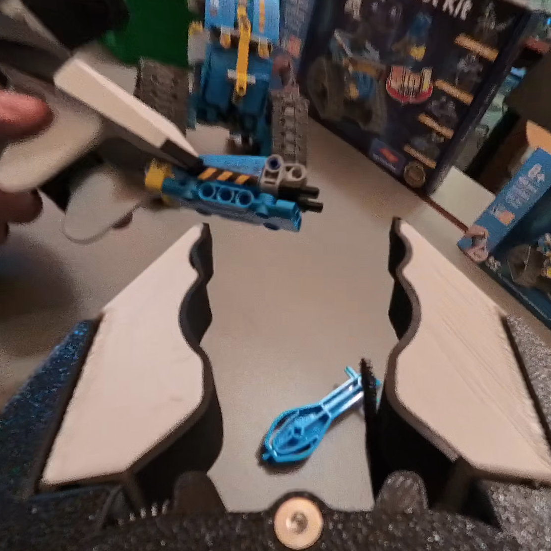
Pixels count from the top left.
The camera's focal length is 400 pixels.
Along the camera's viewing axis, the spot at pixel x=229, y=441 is 21.4 centimetres out.
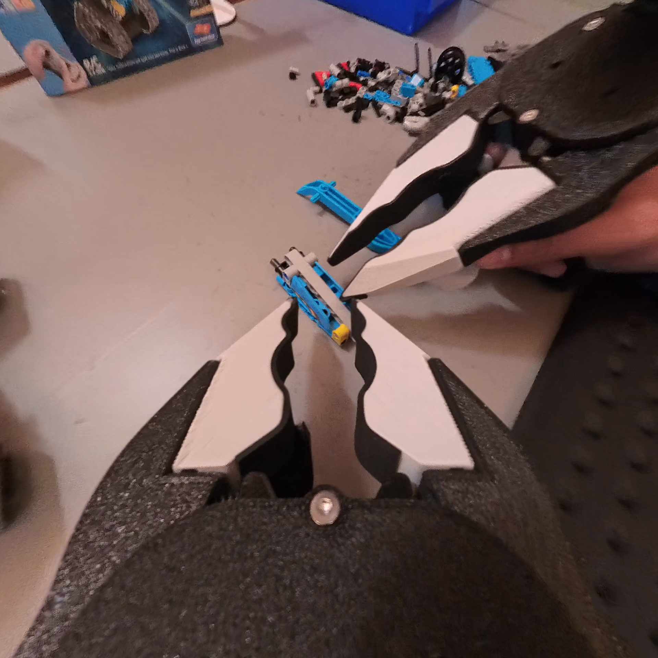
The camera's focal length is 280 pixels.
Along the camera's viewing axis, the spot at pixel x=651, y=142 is 9.3 centimetres out.
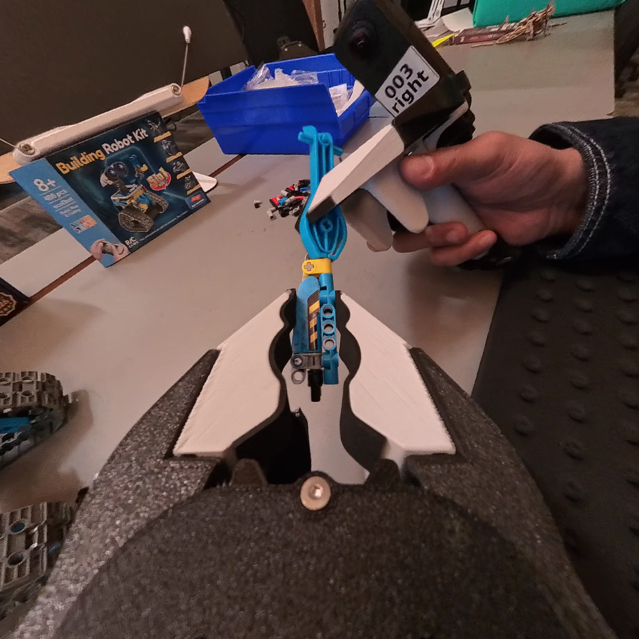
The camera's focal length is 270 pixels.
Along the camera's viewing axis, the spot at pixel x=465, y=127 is 20.4 centimetres out.
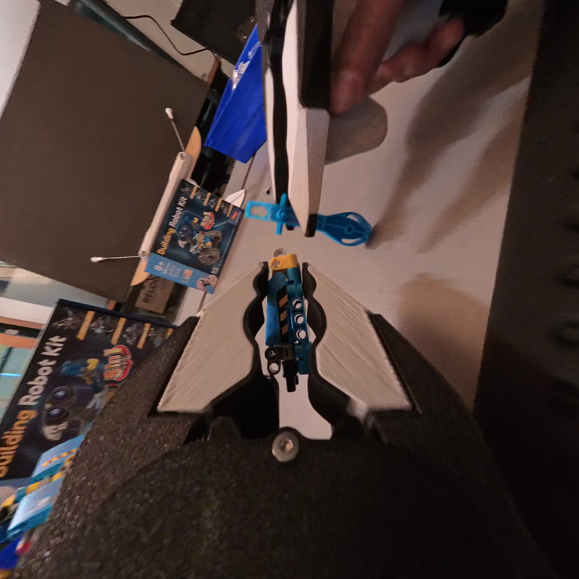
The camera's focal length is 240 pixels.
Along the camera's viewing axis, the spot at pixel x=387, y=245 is 18.2 centimetres out.
